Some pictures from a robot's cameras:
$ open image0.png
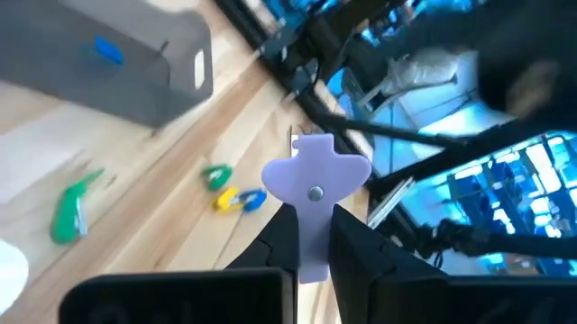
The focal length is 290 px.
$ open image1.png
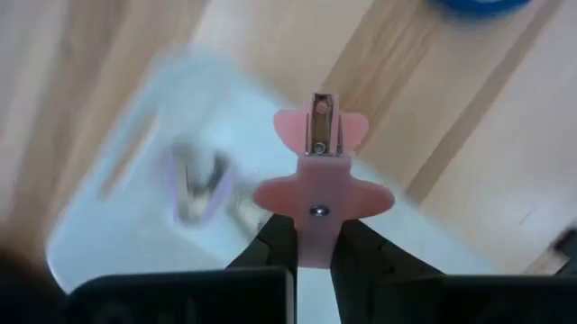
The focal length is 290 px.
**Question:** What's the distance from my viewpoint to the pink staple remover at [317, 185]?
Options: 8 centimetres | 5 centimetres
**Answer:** 8 centimetres

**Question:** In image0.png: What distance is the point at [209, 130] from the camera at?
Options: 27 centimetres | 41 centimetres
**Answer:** 41 centimetres

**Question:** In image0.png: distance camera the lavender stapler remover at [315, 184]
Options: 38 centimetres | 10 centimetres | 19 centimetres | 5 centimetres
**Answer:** 10 centimetres

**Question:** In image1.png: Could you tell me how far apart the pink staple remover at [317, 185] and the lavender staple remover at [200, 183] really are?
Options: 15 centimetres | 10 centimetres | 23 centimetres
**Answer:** 15 centimetres

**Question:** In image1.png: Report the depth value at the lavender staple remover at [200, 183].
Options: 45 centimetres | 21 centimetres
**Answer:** 21 centimetres

